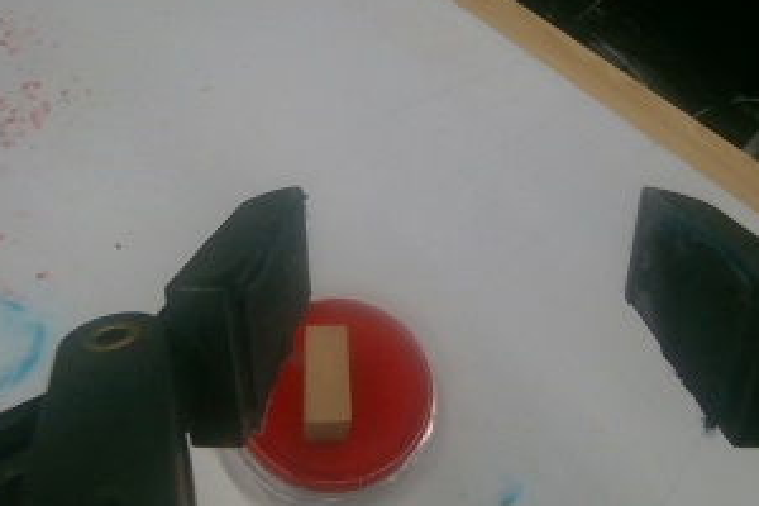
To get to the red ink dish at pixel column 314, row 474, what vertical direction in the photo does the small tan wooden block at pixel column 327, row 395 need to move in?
down
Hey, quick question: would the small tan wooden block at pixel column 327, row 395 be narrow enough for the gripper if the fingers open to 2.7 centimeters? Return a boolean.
true
